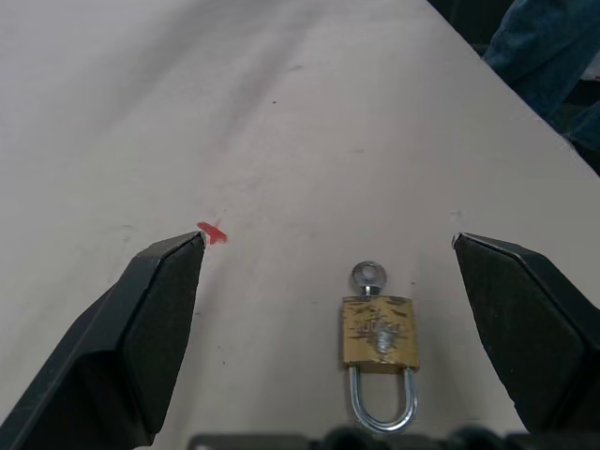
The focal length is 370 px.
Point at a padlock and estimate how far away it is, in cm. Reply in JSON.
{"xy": [378, 322], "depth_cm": 11.0}
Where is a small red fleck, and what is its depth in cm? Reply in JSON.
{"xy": [216, 234], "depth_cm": 14.2}
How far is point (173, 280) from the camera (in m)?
0.08
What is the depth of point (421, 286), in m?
0.12
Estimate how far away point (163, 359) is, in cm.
7.3
